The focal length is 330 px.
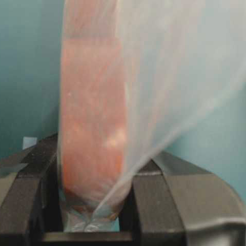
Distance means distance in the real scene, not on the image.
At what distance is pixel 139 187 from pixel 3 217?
32mm

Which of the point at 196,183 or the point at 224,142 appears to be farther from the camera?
the point at 224,142

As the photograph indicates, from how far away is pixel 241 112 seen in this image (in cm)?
16.7

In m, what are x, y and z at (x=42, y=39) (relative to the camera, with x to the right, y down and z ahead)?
(-0.040, -0.042, 0.160)

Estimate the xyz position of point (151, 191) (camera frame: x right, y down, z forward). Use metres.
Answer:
(0.007, 0.016, 0.077)

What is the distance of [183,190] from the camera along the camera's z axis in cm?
7.7

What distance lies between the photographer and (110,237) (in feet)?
0.235

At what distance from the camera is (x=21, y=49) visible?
0.516ft

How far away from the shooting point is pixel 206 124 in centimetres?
17.8

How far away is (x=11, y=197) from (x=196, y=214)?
0.040 m

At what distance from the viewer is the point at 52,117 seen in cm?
15.2

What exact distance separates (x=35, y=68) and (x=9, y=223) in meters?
0.105

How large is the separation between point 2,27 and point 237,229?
0.464 feet

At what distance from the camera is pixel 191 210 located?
7.0 centimetres

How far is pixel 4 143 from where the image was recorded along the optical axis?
149 millimetres

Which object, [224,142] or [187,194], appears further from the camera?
[224,142]
